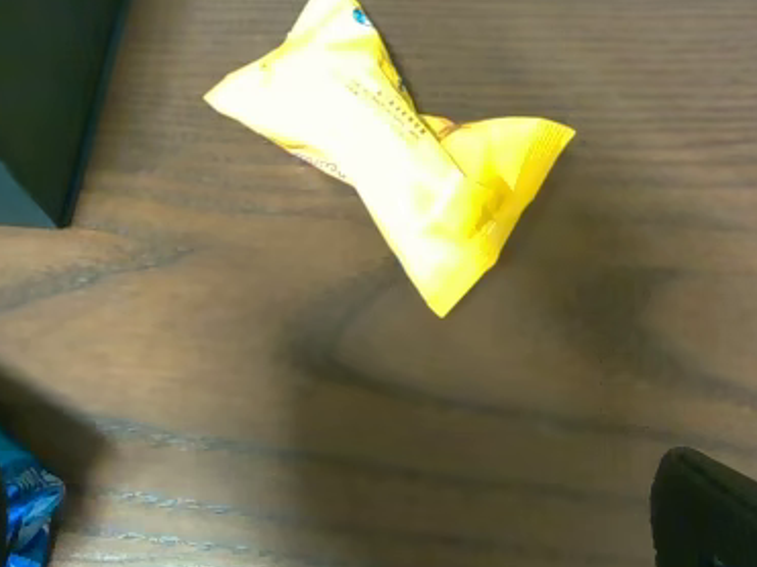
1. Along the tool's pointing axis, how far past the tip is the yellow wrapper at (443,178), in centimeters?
Around 10.7 centimeters forward.
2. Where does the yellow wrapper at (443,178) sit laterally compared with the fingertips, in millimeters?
It's 34 millimeters right.
